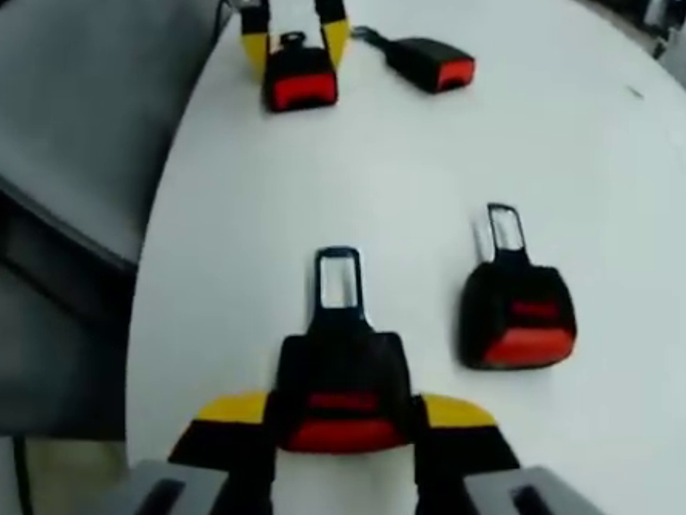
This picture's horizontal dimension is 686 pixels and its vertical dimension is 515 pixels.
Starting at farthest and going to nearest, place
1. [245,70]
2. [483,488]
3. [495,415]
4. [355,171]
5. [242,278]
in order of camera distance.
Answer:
[245,70]
[355,171]
[242,278]
[495,415]
[483,488]

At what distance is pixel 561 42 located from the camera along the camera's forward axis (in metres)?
0.368

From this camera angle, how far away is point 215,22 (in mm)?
343

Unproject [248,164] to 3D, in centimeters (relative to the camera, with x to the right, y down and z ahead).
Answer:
(-5.9, -5.9, 19.4)

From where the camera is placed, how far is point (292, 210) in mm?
175

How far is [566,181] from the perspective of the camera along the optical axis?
0.194m

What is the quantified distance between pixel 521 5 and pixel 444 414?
2.662 ft

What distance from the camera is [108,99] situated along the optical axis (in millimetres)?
167

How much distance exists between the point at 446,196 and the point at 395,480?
0.150m

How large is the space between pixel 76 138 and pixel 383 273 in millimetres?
197

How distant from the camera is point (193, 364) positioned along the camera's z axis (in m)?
0.133

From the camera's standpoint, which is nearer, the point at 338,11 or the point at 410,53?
the point at 338,11

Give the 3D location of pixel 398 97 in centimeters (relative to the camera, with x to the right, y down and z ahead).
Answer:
(4.4, -12.5, 23.2)

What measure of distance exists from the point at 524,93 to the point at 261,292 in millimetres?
295

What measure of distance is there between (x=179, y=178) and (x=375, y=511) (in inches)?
8.43

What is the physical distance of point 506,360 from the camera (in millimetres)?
116

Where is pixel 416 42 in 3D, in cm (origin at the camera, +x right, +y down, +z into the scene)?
(6.7, -18.9, 23.7)

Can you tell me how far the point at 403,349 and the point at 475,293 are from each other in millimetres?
41

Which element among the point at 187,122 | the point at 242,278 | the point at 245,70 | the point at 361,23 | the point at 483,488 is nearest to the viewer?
the point at 483,488

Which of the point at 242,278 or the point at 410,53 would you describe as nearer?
the point at 242,278

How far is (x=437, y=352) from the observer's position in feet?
0.453

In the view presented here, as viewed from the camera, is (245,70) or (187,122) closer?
(187,122)

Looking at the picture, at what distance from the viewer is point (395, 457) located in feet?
0.379
